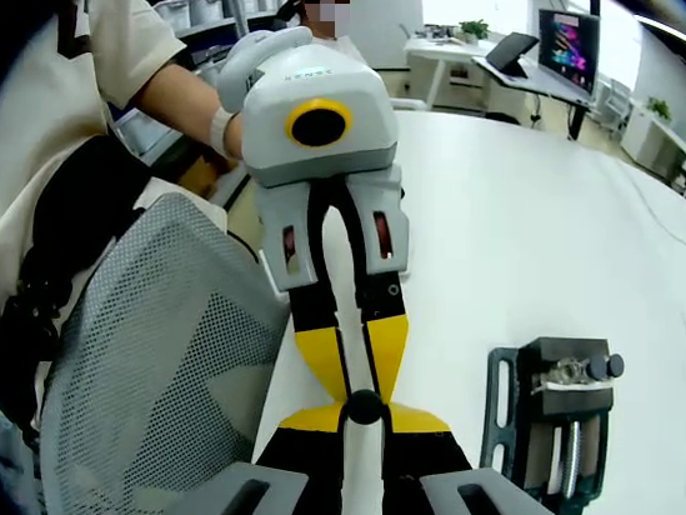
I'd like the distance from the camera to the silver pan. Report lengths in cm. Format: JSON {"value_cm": null}
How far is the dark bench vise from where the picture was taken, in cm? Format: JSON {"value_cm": 12.4}
